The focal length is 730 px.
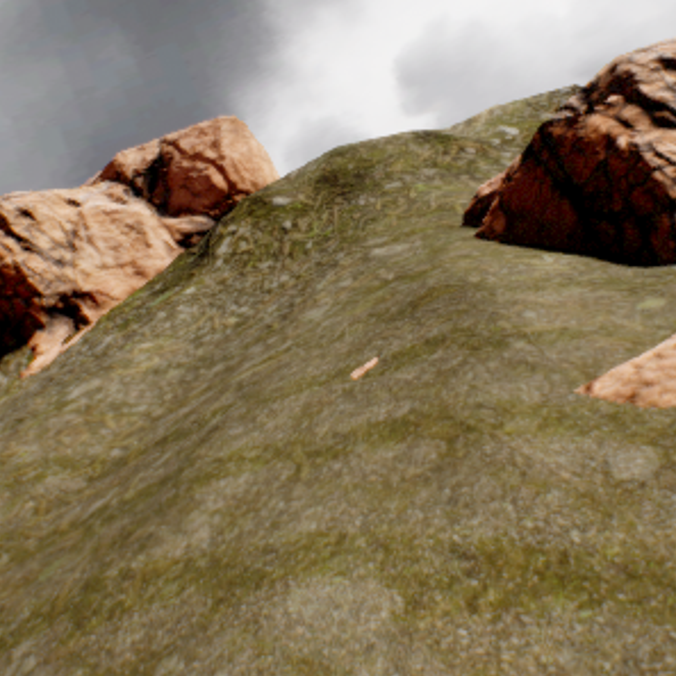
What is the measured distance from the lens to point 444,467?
1227 cm

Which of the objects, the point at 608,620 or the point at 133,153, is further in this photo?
the point at 133,153

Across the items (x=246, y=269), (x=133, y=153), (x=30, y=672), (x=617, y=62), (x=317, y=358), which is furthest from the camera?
(x=133, y=153)

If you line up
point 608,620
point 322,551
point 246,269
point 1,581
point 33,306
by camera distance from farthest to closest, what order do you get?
point 33,306, point 246,269, point 1,581, point 322,551, point 608,620

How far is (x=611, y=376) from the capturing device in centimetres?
1306

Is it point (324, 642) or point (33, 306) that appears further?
point (33, 306)

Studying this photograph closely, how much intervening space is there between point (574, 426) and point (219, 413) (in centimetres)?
1059

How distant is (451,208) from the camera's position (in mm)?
32425

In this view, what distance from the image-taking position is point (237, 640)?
10.3 meters

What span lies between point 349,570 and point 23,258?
40.5 metres

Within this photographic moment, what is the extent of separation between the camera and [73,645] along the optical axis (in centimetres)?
1257

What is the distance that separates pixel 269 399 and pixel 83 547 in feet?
16.7

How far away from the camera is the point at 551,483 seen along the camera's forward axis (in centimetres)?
1107

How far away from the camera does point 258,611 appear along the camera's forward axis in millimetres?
10626

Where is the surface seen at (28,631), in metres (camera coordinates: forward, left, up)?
(14.25, 5.42, -4.91)

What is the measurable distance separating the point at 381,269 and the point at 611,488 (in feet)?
56.5

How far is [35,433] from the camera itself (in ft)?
86.5

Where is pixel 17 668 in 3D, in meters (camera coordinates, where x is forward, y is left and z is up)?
(13.13, 5.12, -5.05)

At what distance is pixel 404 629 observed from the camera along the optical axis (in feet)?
31.1

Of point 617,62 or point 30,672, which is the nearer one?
point 30,672

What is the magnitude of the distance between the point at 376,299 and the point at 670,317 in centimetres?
993

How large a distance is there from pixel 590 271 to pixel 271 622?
12393 millimetres

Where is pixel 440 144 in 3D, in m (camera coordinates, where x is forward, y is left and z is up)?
(41.57, -6.05, 11.57)
